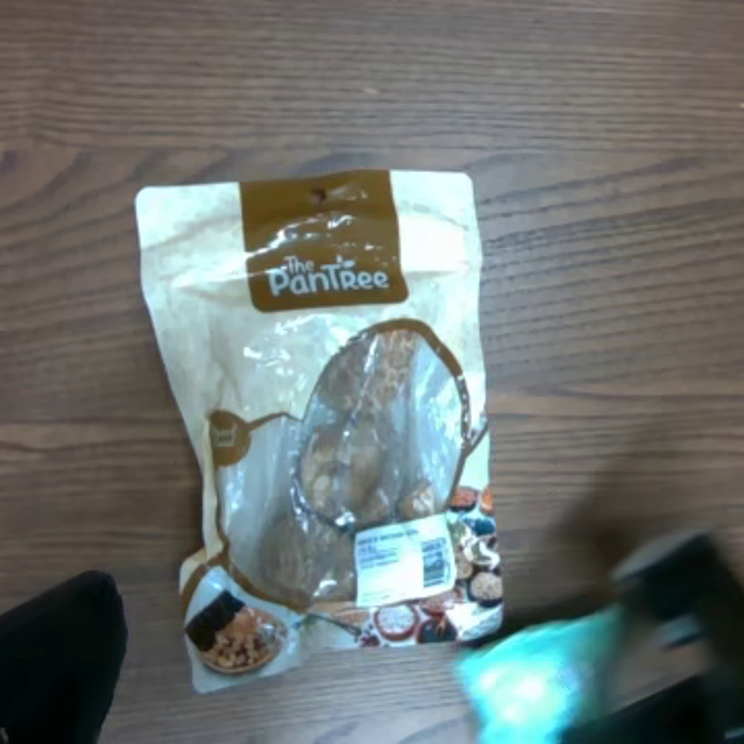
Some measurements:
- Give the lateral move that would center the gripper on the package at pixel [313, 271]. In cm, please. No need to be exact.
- left by 7 centimeters
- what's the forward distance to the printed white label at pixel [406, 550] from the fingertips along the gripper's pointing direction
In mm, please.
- ~175 millimeters
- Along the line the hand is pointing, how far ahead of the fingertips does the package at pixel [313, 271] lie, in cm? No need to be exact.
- ~21 centimeters
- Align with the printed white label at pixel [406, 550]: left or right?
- left
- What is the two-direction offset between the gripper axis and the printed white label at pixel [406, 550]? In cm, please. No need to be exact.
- left by 3 centimeters, down by 14 centimeters
